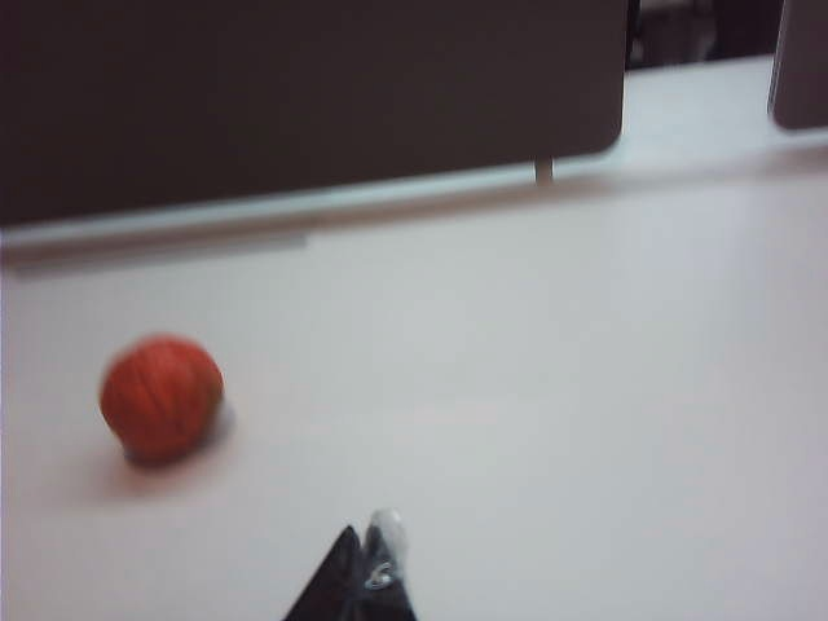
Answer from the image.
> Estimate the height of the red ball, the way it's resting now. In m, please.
About 0.072 meters.
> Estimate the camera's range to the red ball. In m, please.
About 0.370 meters.
